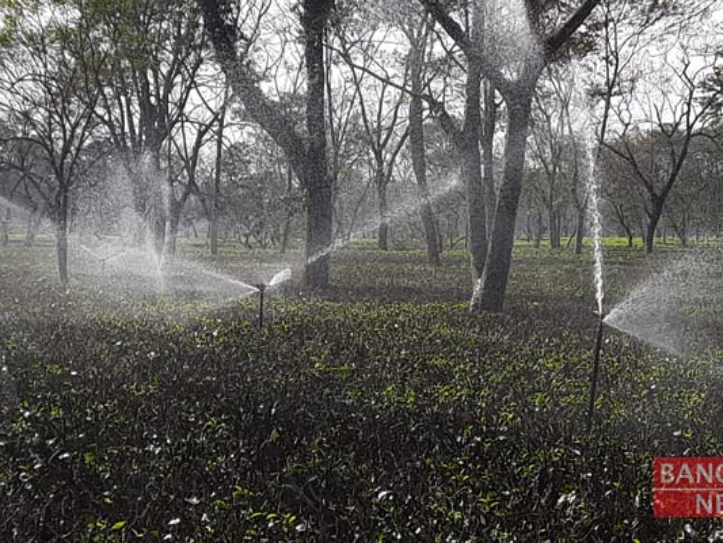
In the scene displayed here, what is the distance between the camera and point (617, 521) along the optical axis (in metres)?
3.23

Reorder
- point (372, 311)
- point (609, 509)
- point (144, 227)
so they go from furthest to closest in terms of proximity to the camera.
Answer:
point (144, 227), point (372, 311), point (609, 509)

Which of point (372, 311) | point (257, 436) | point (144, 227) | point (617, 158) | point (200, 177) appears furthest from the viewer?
point (200, 177)

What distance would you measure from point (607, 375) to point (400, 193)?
53.8 m

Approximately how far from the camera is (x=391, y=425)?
180 inches

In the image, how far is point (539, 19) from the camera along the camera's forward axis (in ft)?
33.1

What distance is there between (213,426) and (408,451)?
127 centimetres

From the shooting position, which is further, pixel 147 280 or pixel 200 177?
pixel 200 177

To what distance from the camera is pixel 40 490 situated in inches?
142

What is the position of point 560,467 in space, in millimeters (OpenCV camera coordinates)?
(1123, 1103, 3829)

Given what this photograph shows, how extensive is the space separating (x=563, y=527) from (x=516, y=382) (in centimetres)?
267

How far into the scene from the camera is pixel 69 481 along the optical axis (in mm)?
3746

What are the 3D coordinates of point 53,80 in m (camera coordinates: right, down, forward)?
(-6.45, -4.00, 14.74)

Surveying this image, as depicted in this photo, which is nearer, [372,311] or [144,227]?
[372,311]

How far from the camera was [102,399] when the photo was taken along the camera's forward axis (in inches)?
201

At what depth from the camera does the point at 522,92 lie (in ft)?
31.5

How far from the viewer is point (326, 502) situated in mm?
3514

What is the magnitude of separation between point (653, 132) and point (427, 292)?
119ft

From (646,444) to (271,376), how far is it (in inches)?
118

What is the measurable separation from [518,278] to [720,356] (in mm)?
10082

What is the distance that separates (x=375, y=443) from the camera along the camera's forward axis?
14.0ft

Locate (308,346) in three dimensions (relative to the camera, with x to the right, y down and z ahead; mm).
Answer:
(-544, 780, 7162)

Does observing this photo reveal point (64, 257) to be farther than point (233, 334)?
Yes
